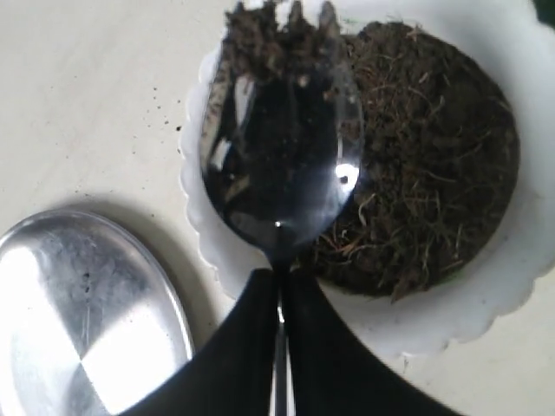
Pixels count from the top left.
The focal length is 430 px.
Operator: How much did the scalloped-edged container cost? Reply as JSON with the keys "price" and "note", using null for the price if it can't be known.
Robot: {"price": null, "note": "The photo doesn't show what it cost, so I can't tell."}
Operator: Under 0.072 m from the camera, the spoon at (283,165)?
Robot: no
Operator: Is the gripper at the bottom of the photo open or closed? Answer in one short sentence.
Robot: The gripper is closed around a thin handle.
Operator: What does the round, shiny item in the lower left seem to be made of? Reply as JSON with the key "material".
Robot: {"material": "metal"}
